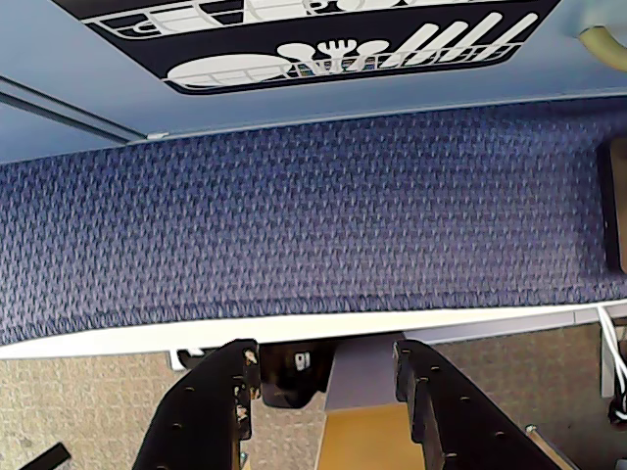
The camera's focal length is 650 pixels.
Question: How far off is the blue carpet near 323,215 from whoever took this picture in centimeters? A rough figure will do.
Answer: 29

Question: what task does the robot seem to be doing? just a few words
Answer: unclear, the gripper is empty

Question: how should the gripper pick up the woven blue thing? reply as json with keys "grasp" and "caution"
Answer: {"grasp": "pinch it by the front edge", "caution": "lift gently so it doesn't bunch up or drag things with it"}

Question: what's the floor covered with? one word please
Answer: carpet

